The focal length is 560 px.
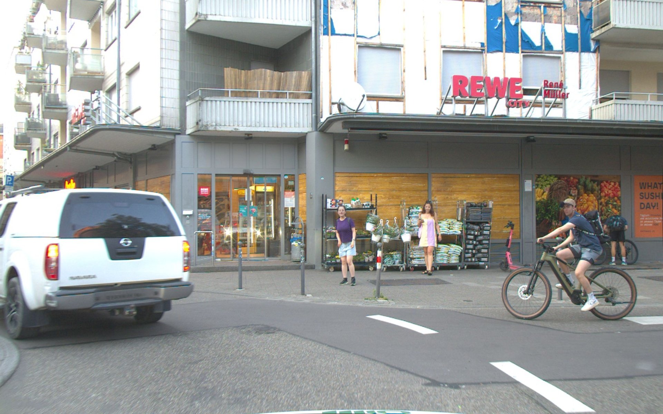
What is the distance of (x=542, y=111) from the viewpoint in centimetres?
1580

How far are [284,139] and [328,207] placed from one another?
105 inches

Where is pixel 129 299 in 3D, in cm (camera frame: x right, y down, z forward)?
(-242, 107, 650)

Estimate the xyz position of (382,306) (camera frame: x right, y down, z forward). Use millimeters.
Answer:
(748, 1615, 9216)

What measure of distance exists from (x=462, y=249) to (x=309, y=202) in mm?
4195

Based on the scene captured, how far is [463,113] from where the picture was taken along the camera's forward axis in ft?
44.8

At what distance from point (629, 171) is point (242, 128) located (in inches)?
441

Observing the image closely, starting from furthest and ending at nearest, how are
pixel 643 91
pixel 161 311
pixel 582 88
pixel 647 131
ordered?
pixel 643 91 → pixel 582 88 → pixel 647 131 → pixel 161 311

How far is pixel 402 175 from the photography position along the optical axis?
15.1 meters

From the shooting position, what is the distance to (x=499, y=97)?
13.7 metres

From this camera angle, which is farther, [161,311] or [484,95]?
[484,95]

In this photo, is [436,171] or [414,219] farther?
[436,171]

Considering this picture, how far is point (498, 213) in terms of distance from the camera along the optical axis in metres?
15.6

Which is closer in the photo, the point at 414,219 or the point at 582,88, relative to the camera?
the point at 414,219

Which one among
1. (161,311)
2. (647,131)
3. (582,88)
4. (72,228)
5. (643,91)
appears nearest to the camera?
(72,228)

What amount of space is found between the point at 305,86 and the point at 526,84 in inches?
251

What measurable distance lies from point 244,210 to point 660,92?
45.7 feet

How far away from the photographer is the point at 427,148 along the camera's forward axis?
15.3 meters

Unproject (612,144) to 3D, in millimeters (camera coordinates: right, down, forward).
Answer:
(7996, -1635, 16215)

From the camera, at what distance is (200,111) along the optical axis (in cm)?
1448

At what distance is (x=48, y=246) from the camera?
607cm

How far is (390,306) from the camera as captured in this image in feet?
30.1

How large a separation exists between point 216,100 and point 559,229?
9.58 m
